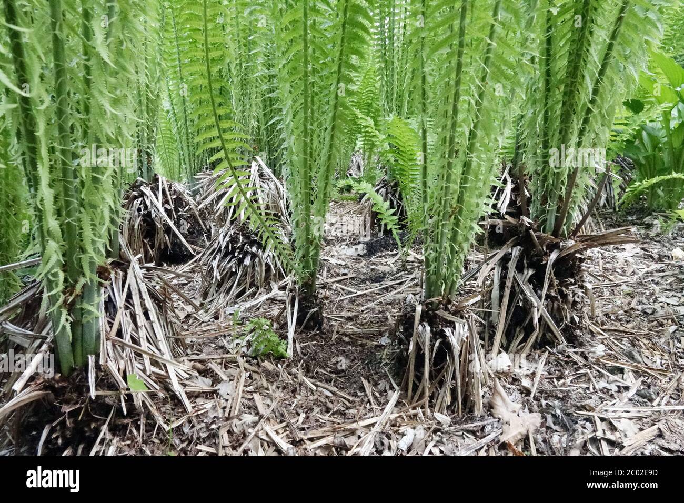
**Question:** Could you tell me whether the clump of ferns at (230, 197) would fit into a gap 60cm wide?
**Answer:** yes

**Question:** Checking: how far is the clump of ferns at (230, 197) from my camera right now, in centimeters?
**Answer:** Looks like 142.8cm.

